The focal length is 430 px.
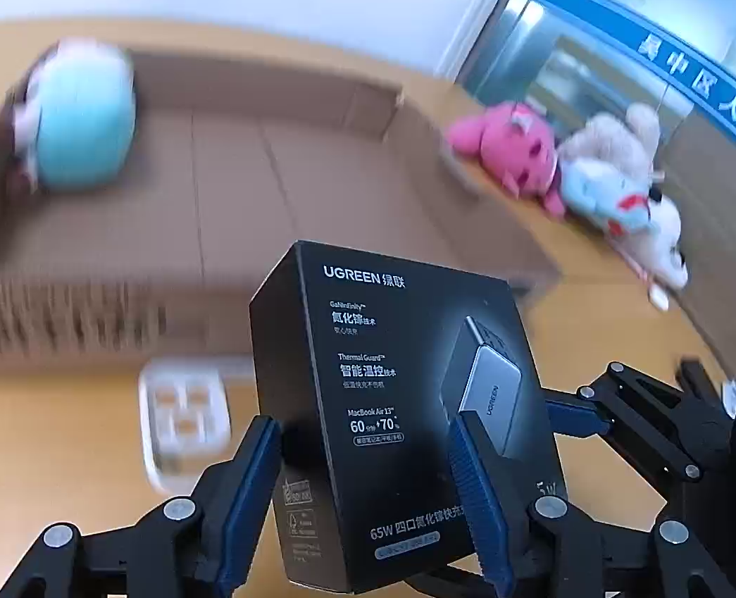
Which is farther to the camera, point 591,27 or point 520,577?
point 591,27

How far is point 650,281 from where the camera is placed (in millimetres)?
694

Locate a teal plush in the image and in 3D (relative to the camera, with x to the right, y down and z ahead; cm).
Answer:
(84,119), at (-20.8, -13.4, 24.8)

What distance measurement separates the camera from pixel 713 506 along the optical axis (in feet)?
0.450

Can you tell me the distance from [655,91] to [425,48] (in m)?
0.616

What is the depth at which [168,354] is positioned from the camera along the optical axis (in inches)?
9.31

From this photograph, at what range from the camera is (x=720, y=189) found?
0.629m

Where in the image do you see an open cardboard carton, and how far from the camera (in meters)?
[49, 309], 0.168 meters

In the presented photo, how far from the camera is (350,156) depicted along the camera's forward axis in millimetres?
513

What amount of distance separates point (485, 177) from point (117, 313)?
60.9cm

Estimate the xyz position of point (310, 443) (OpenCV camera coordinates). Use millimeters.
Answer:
(-15, 37, 105)

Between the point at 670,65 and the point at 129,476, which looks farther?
the point at 670,65

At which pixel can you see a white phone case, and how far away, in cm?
(183, 422), 22.7 cm

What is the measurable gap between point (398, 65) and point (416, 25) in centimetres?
13.0

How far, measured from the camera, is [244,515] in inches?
3.03

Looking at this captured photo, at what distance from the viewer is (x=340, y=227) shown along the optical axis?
15.96 inches

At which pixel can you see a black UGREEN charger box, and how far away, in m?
[394, 387], 0.117 m

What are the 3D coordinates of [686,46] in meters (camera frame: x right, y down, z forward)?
(0.687, -0.552, 0.620)

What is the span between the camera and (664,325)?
0.608 m

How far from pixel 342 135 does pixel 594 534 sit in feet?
1.822

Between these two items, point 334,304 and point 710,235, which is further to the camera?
point 710,235
